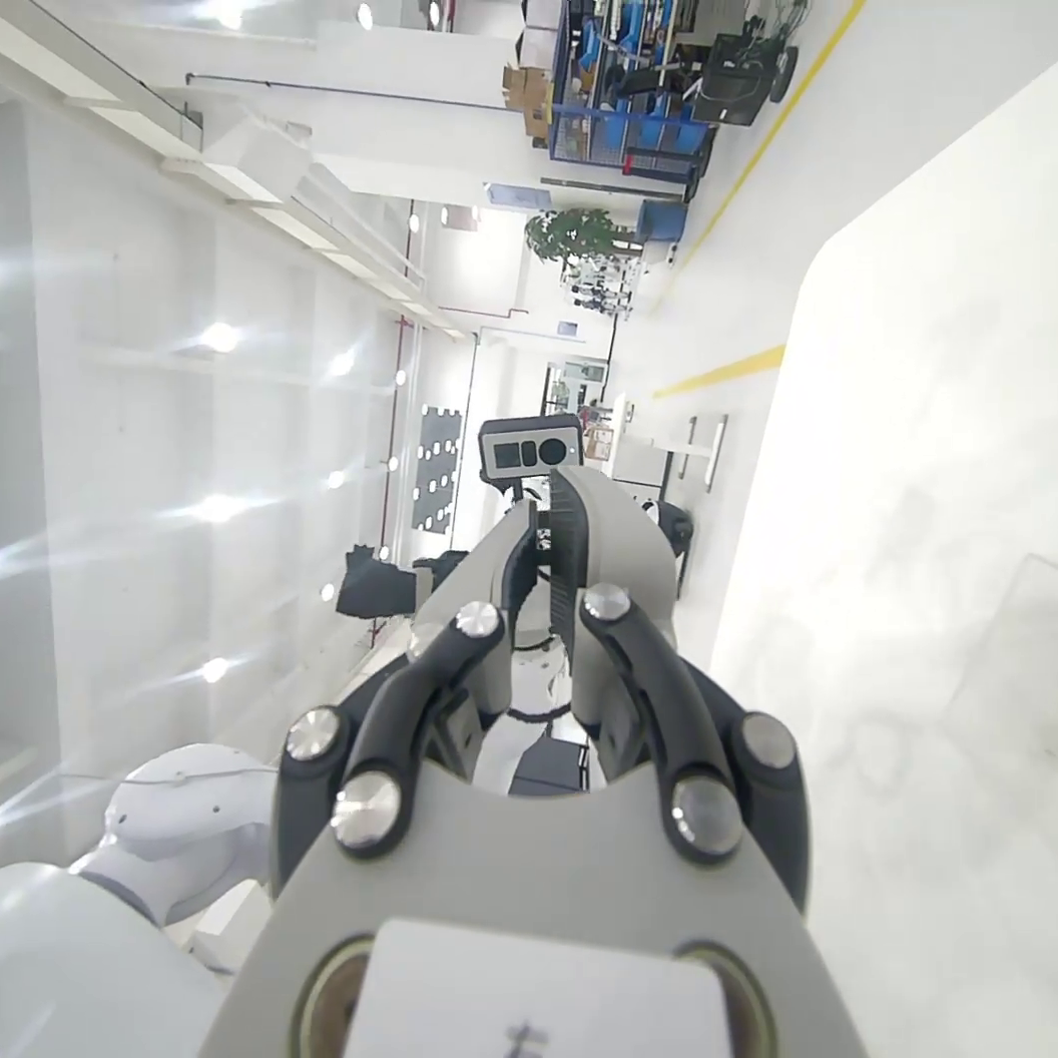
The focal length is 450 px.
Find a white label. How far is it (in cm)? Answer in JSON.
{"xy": [443, 990], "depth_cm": 4.3}
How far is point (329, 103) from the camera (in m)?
4.208
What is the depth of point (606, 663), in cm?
8.6
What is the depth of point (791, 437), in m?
0.481
